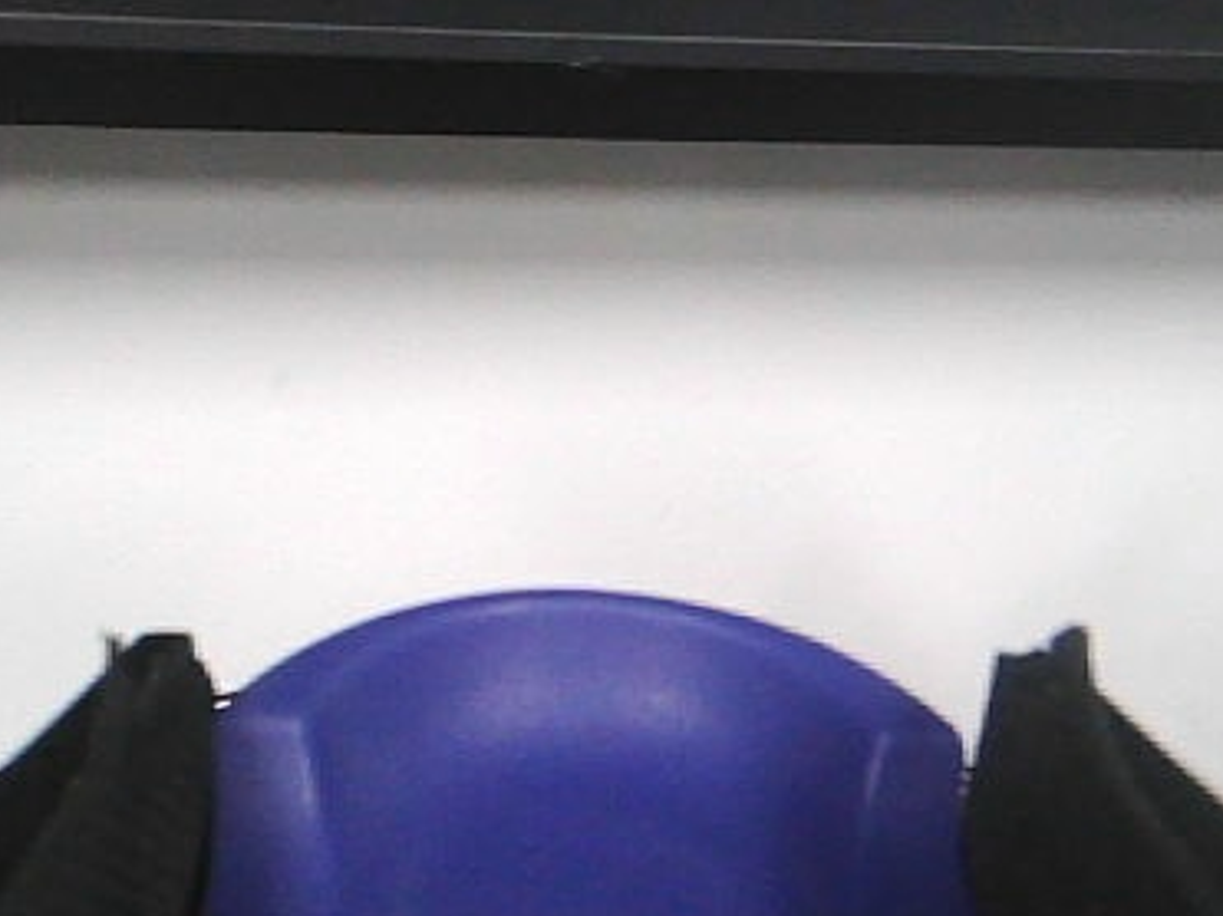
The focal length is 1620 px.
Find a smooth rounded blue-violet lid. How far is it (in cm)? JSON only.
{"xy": [588, 871], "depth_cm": 11.8}
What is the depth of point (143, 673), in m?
0.103
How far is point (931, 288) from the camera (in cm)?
43.7
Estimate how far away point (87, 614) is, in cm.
41.7
